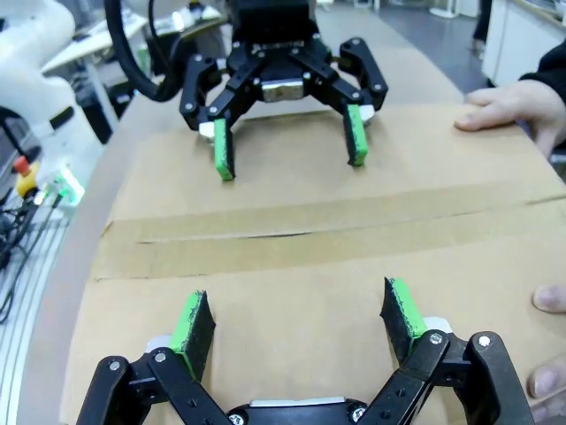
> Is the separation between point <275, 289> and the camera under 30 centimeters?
Yes
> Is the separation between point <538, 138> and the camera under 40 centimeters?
Yes
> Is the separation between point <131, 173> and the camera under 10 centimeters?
No
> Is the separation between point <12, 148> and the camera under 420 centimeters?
Yes
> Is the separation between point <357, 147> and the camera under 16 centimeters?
No
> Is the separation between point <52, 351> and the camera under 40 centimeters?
Yes
